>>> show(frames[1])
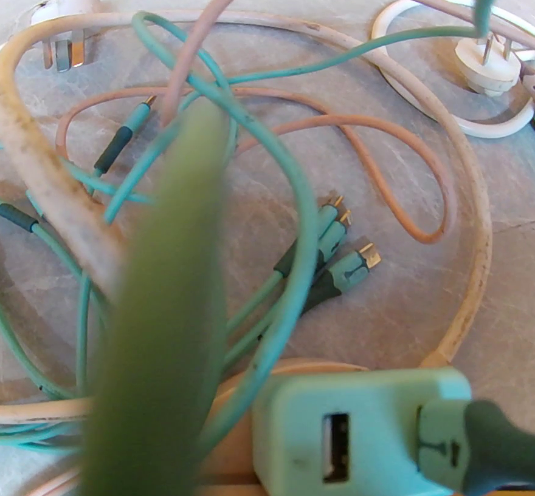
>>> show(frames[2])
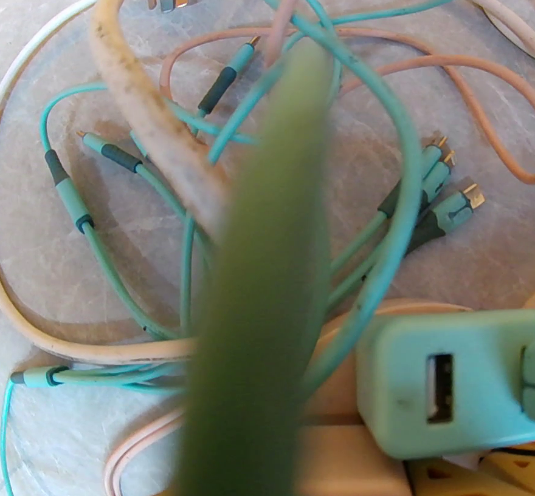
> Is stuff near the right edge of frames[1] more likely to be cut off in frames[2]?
yes
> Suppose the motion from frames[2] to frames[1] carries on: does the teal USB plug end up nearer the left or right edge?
left
